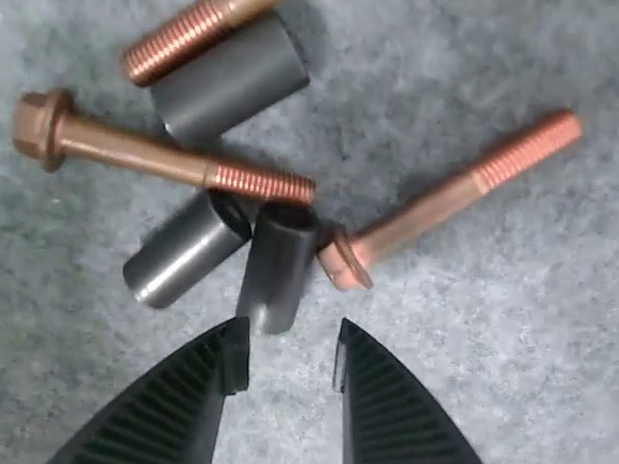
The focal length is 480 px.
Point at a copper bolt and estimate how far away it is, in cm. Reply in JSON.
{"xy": [347, 258], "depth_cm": 12.8}
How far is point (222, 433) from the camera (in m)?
0.18
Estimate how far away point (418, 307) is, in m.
0.15
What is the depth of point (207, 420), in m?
0.10
